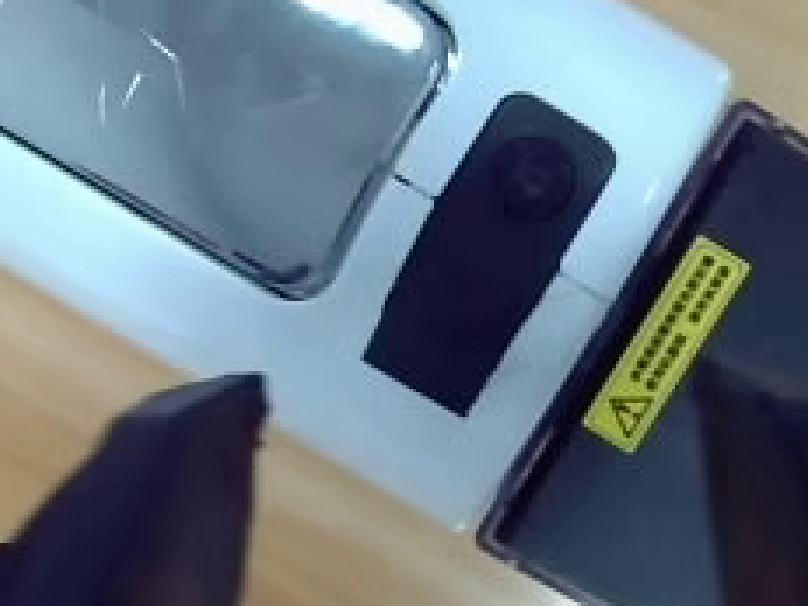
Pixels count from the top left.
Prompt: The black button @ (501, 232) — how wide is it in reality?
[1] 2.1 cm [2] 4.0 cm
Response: 1

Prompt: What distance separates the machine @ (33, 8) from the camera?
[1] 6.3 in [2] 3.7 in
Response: 1

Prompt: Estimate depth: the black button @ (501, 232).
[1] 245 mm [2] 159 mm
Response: 2

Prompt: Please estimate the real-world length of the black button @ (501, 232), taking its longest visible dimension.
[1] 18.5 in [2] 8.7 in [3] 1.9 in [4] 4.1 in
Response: 3

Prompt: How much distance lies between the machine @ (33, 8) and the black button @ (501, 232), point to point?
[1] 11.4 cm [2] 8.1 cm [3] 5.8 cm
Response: 2

